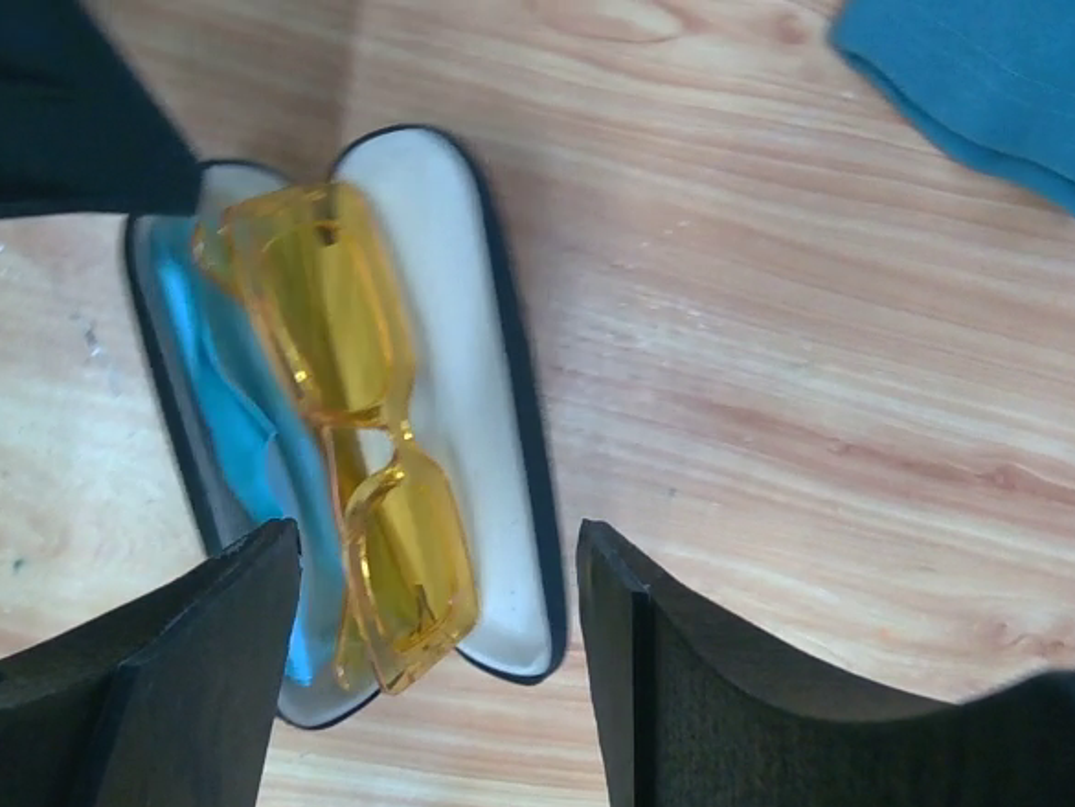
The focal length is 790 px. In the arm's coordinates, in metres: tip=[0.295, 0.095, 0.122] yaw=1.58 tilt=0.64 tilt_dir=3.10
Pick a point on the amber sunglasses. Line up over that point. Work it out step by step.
Amber sunglasses: at (366, 423)
Spot straight below the gripper: (437, 445)
Error right in the picture ~ -0.020 m
Error up in the picture ~ 0.006 m
Picture right, in the arm's axes = (cos(yaw), sin(yaw)) = (cos(1.58), sin(1.58)) = (-0.009, 1.000)
Picture up, in the arm's axes = (-sin(yaw), cos(yaw)) = (-1.000, -0.009)
Move = error right * picture right + error up * picture up = -0.020 * (-0.009, 1.000) + 0.006 * (-1.000, -0.009) = (-0.006, -0.020) m
New position = tip + move = (0.295, 0.095) + (-0.006, -0.020) = (0.289, 0.075) m
Distance to move = sqrt((-0.006)**2 + (-0.020)**2) = 0.021 m
Lined up before moving (within 0.02 m)? 0.021 >= 0.02, so no
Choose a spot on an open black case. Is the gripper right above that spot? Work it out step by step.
Open black case: at (504, 423)
Spot straight below the gripper: (437, 445)
Error right in the picture ~ 0.018 m
Error up in the picture ~ 0.007 m
Picture right, in the arm's axes = (cos(yaw), sin(yaw)) = (cos(1.58), sin(1.58)) = (-0.009, 1.000)
Picture up, in the arm's axes = (-sin(yaw), cos(yaw)) = (-1.000, -0.009)
Move = error right * picture right + error up * picture up = 0.018 * (-0.009, 1.000) + 0.007 * (-1.000, -0.009) = (-0.007, 0.018) m
New position = tip + move = (0.295, 0.095) + (-0.007, 0.018) = (0.288, 0.113) m
Distance to move = sqrt((-0.007)**2 + 0.018**2) = 0.019 m
Lined up (within 0.02 m)? 0.019 < 0.02, so yes
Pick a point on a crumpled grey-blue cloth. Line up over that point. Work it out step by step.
Crumpled grey-blue cloth: at (1055, 92)
Spot straight below the gripper: (437, 445)
Error right in the picture ~ 0.173 m
Error up in the picture ~ 0.097 m
Picture right, in the arm's axes = (cos(yaw), sin(yaw)) = (cos(1.58), sin(1.58)) = (-0.009, 1.000)
Picture up, in the arm's axes = (-sin(yaw), cos(yaw)) = (-1.000, -0.009)
Move = error right * picture right + error up * picture up = 0.173 * (-0.009, 1.000) + 0.097 * (-1.000, -0.009) = (-0.099, 0.172) m
New position = tip + move = (0.295, 0.095) + (-0.099, 0.172) = (0.196, 0.267) m
Distance to move = sqrt((-0.099)**2 + 0.172**2) = 0.198 m
Lined up before moving (within 0.02 m)? 0.198 >= 0.02, so no
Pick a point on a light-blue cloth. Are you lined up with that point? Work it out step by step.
Light-blue cloth: at (237, 405)
Spot straight below the gripper: (437, 445)
Error right in the picture ~ -0.052 m
Error up in the picture ~ 0.013 m
Picture right, in the arm's axes = (cos(yaw), sin(yaw)) = (cos(1.58), sin(1.58)) = (-0.009, 1.000)
Picture up, in the arm's axes = (-sin(yaw), cos(yaw)) = (-1.000, -0.009)
Move = error right * picture right + error up * picture up = -0.052 * (-0.009, 1.000) + 0.013 * (-1.000, -0.009) = (-0.013, -0.052) m
New position = tip + move = (0.295, 0.095) + (-0.013, -0.052) = (0.282, 0.043) m
Distance to move = sqrt((-0.013)**2 + (-0.052)**2) = 0.054 m
Lined up (within 0.02 m)? 0.054 >= 0.02, so no
